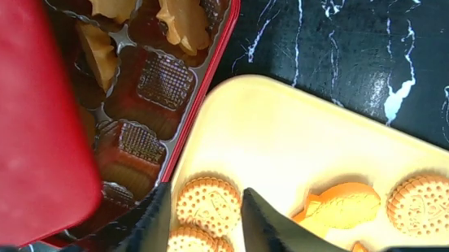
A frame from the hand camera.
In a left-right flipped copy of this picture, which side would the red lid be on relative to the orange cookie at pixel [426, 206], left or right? right
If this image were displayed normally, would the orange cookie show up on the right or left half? right
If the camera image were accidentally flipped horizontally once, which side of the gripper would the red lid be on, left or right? right
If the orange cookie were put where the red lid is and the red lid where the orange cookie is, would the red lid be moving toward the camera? no
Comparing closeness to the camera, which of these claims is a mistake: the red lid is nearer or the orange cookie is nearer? the orange cookie is nearer
